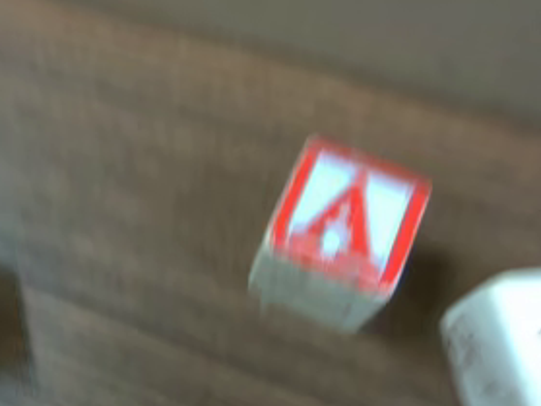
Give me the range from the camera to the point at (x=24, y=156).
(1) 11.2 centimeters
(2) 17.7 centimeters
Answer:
2
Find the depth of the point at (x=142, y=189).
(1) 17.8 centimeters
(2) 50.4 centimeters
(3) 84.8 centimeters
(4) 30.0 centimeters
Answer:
1
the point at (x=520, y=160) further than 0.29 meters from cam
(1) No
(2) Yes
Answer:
1
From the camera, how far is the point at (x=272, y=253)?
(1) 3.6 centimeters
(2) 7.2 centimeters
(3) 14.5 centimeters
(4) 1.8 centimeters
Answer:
3
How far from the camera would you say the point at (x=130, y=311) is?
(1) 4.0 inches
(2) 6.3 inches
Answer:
2
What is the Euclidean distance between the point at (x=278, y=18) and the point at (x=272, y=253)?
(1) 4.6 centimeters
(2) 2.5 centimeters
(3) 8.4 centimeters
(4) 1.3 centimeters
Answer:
3
